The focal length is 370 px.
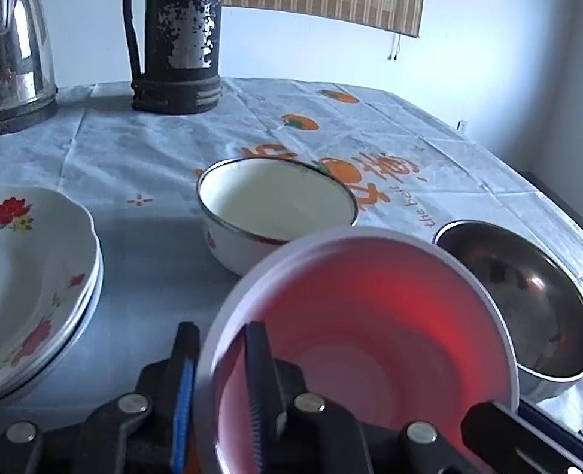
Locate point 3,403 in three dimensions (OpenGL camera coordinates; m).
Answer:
(-0.113, -0.070, -0.103)

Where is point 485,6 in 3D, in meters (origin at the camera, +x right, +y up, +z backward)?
(1.410, 1.528, -1.879)

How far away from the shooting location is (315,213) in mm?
267

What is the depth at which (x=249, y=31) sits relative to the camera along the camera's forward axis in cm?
161.7

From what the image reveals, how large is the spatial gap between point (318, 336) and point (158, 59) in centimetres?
43.2

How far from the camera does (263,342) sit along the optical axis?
0.336ft

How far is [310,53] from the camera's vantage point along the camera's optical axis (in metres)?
1.783

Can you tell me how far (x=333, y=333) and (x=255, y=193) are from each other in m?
0.148

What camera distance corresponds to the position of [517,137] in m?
2.680

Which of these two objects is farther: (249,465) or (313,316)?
(313,316)

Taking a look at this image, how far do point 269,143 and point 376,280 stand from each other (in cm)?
30.9

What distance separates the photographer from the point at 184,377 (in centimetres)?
8.6

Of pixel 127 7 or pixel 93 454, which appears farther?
pixel 127 7

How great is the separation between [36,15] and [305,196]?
0.455 meters

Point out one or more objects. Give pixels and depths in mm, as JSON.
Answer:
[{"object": "pink plastic bowl", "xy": [369, 341], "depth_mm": 155}, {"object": "steel bowl", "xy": [525, 293], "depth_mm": 212}, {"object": "steel kettle", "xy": [4, 54], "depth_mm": 323}, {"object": "white enamel bowl", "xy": [276, 206], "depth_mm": 276}, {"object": "tablecloth", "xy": [136, 167], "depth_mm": 328}, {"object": "black thermos", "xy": [178, 6], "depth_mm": 383}]

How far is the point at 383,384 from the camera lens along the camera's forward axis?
15.4cm

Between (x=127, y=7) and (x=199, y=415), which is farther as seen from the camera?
(x=127, y=7)

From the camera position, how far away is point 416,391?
0.146 m
